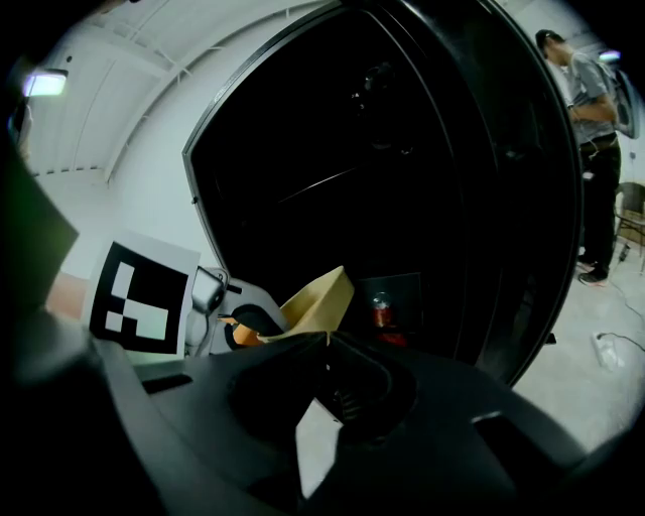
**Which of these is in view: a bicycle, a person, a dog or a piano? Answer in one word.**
Person

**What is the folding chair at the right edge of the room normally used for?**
It is normally used for sitting on.

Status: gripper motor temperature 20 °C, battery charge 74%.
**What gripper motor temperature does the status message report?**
The gripper motor temperature is reported as 20 °C.

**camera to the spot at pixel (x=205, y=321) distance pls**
I'd estimate 0.094 metres.

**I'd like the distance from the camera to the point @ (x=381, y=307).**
It's about 0.357 metres away.

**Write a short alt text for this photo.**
A fisheye view from a gripper shows a large dark panel, a yellow container and a black-and-white marker in a white-walled room.

